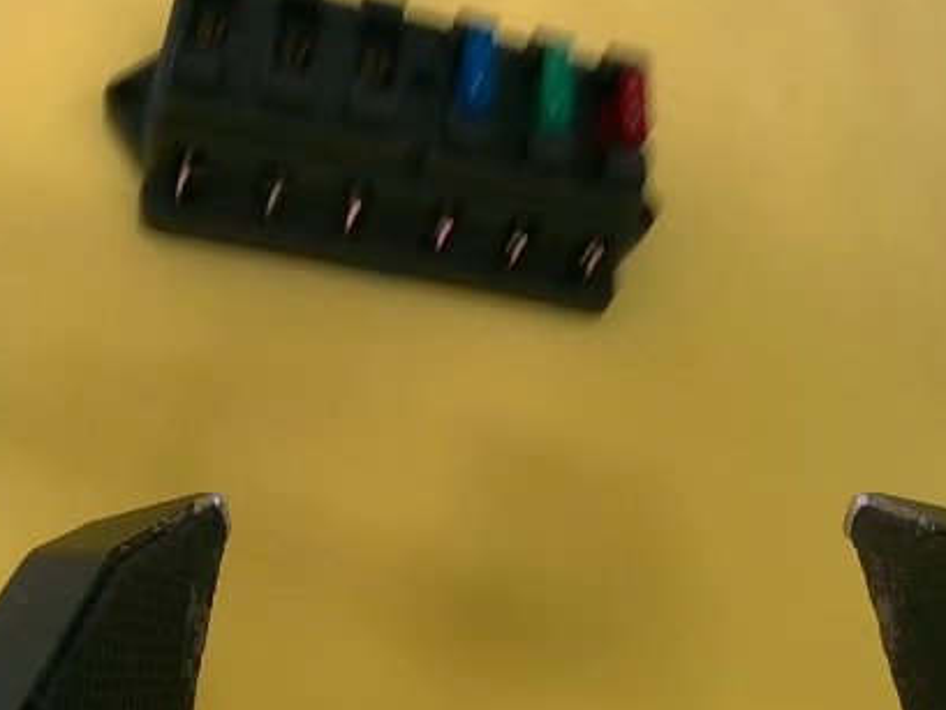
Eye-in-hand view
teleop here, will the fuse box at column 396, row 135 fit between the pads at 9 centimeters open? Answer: Yes.
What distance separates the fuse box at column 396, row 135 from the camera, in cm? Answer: Approx. 15.6 centimeters.
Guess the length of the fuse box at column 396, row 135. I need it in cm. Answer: Approx. 9.7 centimeters.
